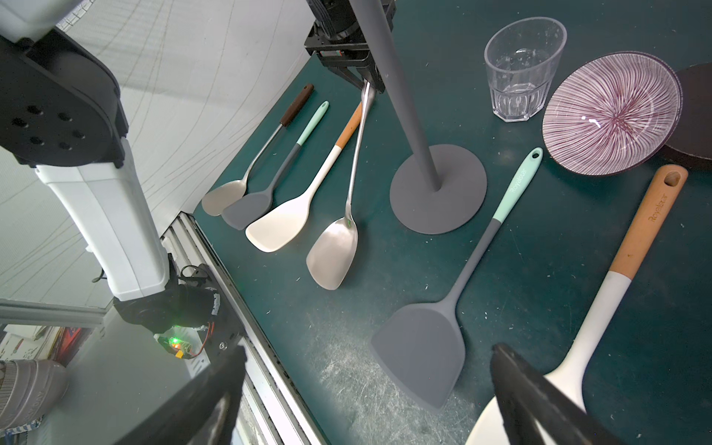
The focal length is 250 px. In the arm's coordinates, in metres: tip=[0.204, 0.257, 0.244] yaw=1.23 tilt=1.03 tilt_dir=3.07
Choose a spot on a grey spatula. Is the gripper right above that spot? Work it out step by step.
Grey spatula: pixel (516, 181)
Going straight down, the gripper lands at: (449, 365)
Offset right in the image ≈ 0.112 m
Offset up in the image ≈ 0.193 m
Image right, in the arm's axes = (cos(yaw), sin(yaw)) = (cos(1.23), sin(1.23)) = (0.334, 0.942)
Image up, in the arm's axes = (-sin(yaw), cos(yaw)) = (-0.942, 0.334)
Move = offset right * image right + offset up * image up = 0.112 * (0.334, 0.942) + 0.193 * (-0.942, 0.334) = (-0.144, 0.170) m
New position = tip + move = (0.204, 0.257) + (-0.144, 0.170) = (0.060, 0.427) m
Length of the move = sqrt((-0.144)^2 + 0.170^2) = 0.223 m
Lined up (within 0.02 m)? 0.223 >= 0.02, so no
